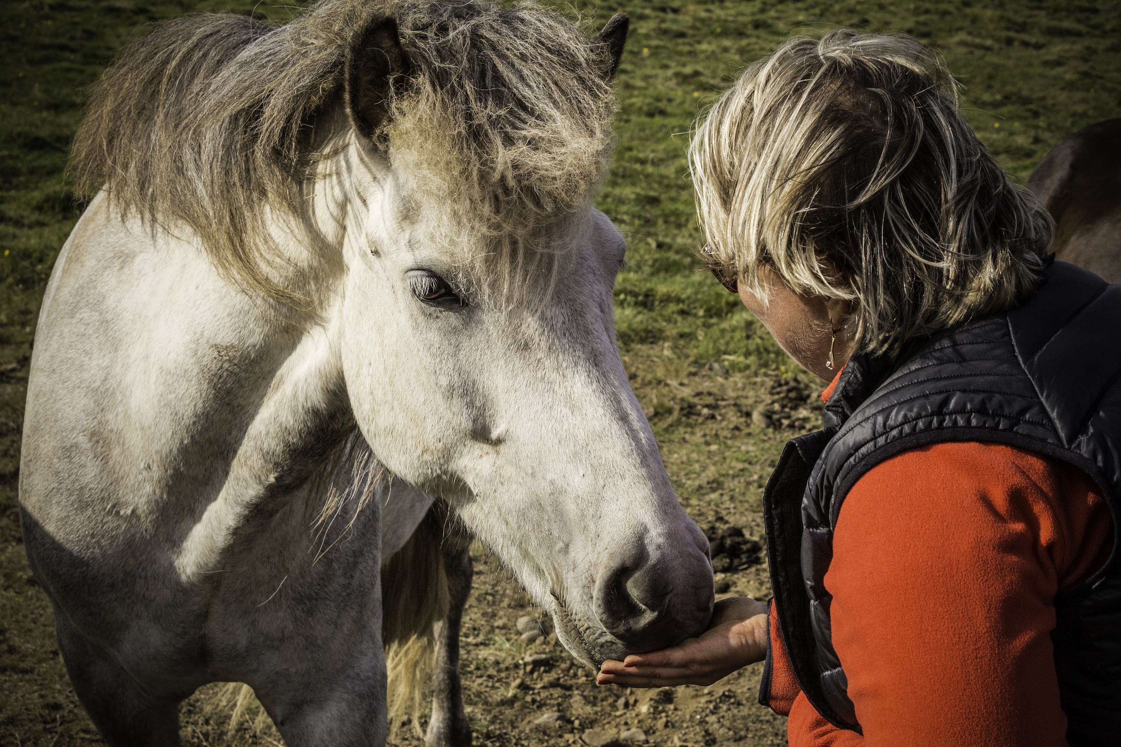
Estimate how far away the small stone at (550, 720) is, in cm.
318.4
